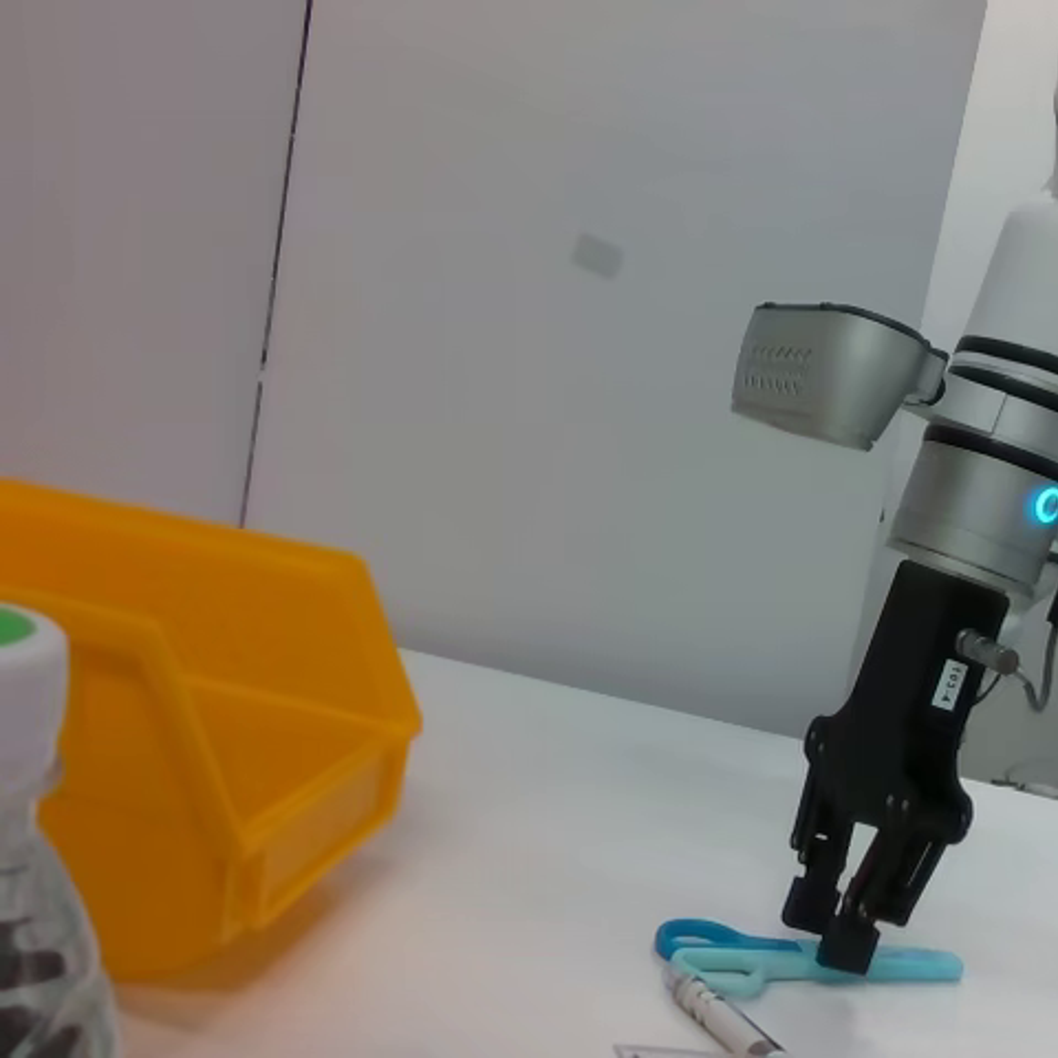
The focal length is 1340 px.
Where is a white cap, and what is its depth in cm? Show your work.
Position in the image: (31, 640)
Endpoints: (34, 613), (34, 794)
Size in the image = 794 - 613 = 181 px
Real size ~ 2.3 cm
Distance = focal length * real size / size in the image = 1340 * 2.3 / 181 = 17.0 cm
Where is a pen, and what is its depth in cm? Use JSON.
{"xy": [702, 1008], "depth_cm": 45.5}
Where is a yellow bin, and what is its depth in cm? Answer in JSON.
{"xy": [243, 726], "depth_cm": 51.6}
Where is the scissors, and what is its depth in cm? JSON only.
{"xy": [732, 959], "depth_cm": 48.9}
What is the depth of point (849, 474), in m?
0.823
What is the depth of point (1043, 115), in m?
2.378
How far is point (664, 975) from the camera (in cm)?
48.4
